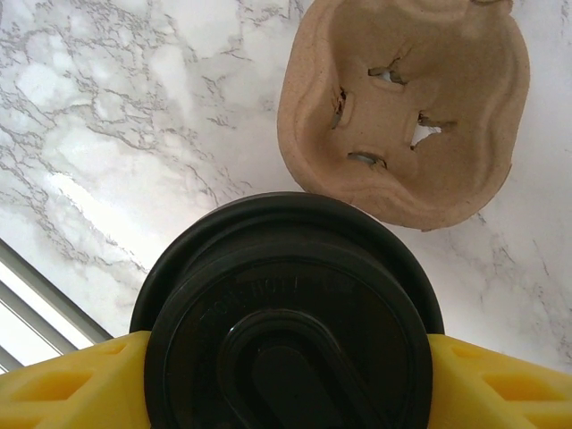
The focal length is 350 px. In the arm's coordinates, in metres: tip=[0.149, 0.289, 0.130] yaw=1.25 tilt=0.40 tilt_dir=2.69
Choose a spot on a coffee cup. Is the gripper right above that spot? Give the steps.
Coffee cup: at (286, 344)
Where the gripper would land: (288, 353)
Gap right in the image ≈ -0.001 m
Gap up in the image ≈ 0.008 m
Image right, in the arm's axes = (cos(yaw), sin(yaw)) = (cos(1.25), sin(1.25)) = (0.315, 0.949)
Image up, in the arm's axes = (-sin(yaw), cos(yaw)) = (-0.949, 0.315)
Move = gap right × image right + gap up × image up = -0.001 × (0.315, 0.949) + 0.008 × (-0.949, 0.315) = (-0.008, 0.002) m
Goal = tip + move = (0.149, 0.289) + (-0.008, 0.002) = (0.141, 0.291) m
Length of the move = √((-0.008)² + 0.002²) = 0.008 m
Lined up (within 0.02 m)? 0.008 < 0.02, so yes
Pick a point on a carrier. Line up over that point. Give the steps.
Carrier: at (404, 107)
Where the gripper would land: (288, 353)
Gap right in the image ≈ 0.069 m
Gap up in the image ≈ 0.094 m
Image right, in the arm's axes = (cos(yaw), sin(yaw)) = (cos(1.25), sin(1.25)) = (0.315, 0.949)
Image up, in the arm's axes = (-sin(yaw), cos(yaw)) = (-0.949, 0.315)
Move = gap right × image right + gap up × image up = 0.069 × (0.315, 0.949) + 0.094 × (-0.949, 0.315) = (-0.067, 0.095) m
Goal = tip + move = (0.149, 0.289) + (-0.067, 0.095) = (0.082, 0.384) m
Length of the move = √((-0.067)² + 0.095²) = 0.116 m
Lined up to begin with (within 0.02 m)? 0.116 ≥ 0.02, so no
